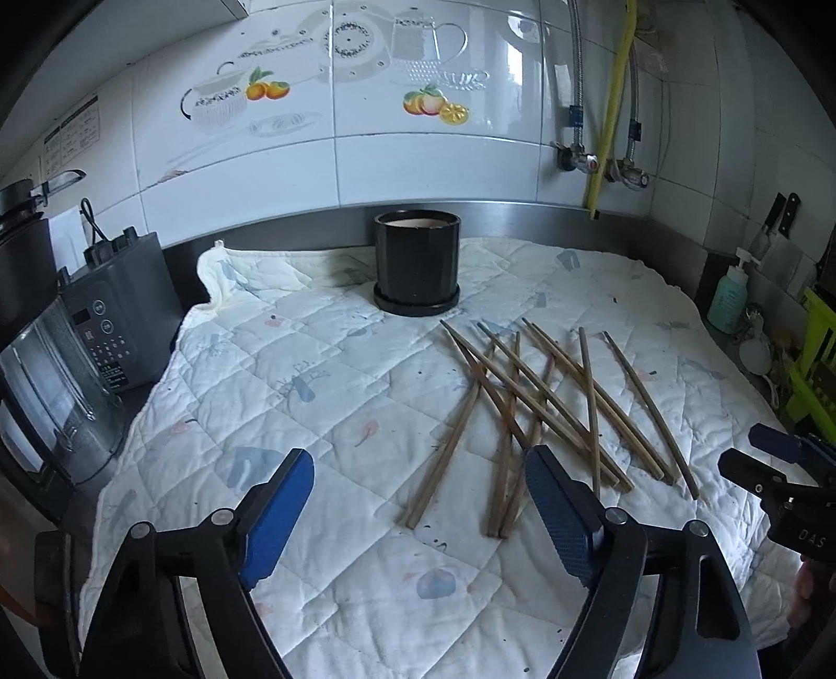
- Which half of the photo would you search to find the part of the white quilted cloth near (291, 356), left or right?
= left
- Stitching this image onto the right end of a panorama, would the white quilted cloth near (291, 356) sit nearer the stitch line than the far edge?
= yes
